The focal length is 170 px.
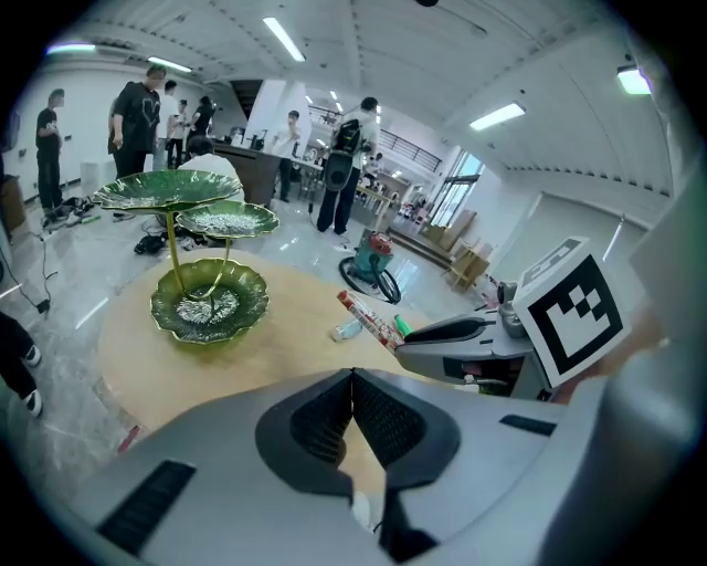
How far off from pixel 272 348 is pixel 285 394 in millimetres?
266

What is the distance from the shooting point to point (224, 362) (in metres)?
0.233

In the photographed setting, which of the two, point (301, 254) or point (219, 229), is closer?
point (219, 229)

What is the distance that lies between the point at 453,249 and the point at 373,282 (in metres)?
3.554

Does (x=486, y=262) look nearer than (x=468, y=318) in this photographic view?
No

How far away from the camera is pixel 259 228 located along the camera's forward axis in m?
0.283

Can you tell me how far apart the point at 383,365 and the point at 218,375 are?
33.4cm

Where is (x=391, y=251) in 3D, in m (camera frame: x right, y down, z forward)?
(0.358, -0.306, 1.467)

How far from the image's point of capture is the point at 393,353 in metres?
0.178

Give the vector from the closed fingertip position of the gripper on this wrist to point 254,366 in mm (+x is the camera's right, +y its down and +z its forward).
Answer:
(-178, 89, 143)

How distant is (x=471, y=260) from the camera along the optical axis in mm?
2384

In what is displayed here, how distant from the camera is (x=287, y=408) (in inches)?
2.39

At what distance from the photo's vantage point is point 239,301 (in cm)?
33.0

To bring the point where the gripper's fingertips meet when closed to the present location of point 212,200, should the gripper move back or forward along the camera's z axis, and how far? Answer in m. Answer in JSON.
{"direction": "forward", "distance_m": 0.022}

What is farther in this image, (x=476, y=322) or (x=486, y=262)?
(x=486, y=262)

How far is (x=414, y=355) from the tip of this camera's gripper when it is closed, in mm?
65

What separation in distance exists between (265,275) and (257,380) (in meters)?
0.293

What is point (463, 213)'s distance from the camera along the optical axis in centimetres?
382.8

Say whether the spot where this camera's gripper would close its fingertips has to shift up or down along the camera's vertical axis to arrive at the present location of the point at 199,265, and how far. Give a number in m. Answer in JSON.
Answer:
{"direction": "up", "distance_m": 0.101}

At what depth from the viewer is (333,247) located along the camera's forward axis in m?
1.956

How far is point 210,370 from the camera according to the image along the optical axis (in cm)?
21.0

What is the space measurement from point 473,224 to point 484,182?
55.72 inches

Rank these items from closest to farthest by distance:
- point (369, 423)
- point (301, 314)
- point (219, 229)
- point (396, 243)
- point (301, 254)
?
point (369, 423) → point (219, 229) → point (301, 314) → point (301, 254) → point (396, 243)

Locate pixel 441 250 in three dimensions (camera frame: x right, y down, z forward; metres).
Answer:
(2.281, -0.896, 3.922)

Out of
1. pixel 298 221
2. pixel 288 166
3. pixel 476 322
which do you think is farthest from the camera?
pixel 288 166

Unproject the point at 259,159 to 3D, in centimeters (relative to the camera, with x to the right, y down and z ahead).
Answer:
(-85.7, -116.5, 121.4)

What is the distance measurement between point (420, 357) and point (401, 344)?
37mm
